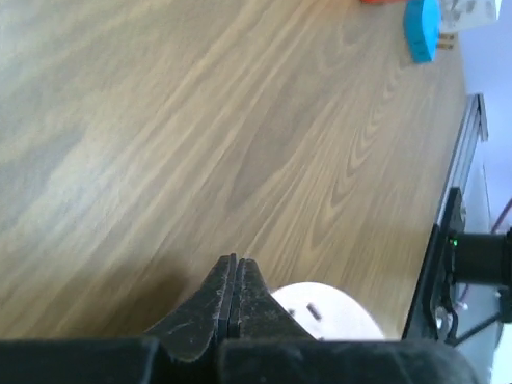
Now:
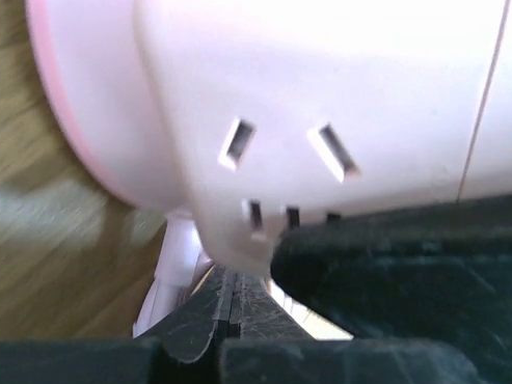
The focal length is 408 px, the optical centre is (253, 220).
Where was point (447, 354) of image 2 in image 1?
on the gripper
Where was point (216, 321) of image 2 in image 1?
on the gripper
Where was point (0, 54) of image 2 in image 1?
out of view
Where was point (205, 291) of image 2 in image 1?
on the gripper
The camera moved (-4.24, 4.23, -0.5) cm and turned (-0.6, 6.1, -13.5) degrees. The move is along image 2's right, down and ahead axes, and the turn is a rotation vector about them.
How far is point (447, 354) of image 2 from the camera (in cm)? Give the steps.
Same point in image 1: it moves with the camera, so can't triangulate
Depth: about 3.3 cm
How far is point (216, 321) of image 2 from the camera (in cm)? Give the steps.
Same point in image 1: it moves with the camera, so can't triangulate
Depth: about 8.7 cm
